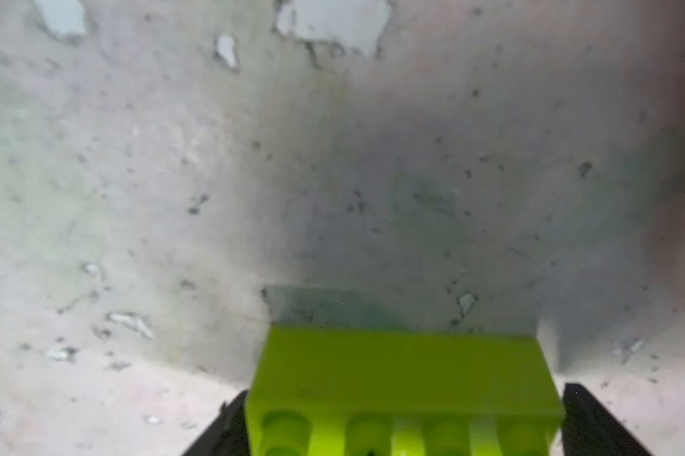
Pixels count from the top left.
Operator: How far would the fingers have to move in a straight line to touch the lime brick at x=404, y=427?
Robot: 0.7in
